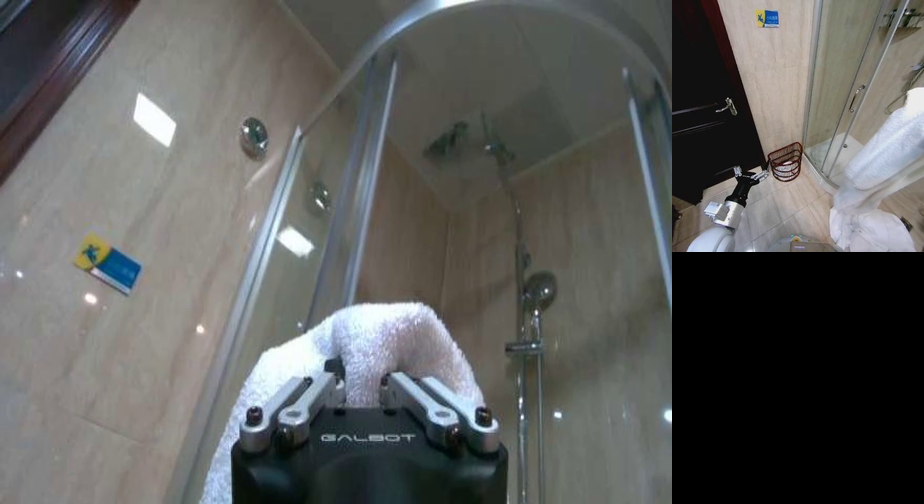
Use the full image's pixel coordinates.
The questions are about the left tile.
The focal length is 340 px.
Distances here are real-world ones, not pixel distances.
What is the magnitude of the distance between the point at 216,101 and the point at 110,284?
0.528m

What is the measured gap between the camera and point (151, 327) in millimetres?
832

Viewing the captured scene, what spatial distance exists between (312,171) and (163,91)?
19.14 inches

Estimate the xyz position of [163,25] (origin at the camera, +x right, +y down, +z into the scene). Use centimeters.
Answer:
(-53.5, -51.9, 102.3)

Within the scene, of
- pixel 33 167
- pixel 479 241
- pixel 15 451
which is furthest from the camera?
pixel 479 241

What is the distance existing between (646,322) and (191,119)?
1356 mm

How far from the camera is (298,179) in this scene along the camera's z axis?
116.4cm

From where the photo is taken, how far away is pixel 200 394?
2.838 feet

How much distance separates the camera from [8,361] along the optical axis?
2.206ft

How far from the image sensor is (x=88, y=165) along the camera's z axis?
82.7 centimetres

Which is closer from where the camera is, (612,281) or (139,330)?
(139,330)

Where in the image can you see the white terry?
(373, 353)

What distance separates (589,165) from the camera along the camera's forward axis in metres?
1.221

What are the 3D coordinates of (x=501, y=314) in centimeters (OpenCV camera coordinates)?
(59.4, 16.3, 125.7)

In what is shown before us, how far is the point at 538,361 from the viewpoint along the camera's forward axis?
1093 millimetres

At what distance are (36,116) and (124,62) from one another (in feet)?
0.809

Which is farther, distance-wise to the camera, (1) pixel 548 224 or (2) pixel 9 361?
(1) pixel 548 224

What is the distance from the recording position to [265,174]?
44.62 inches
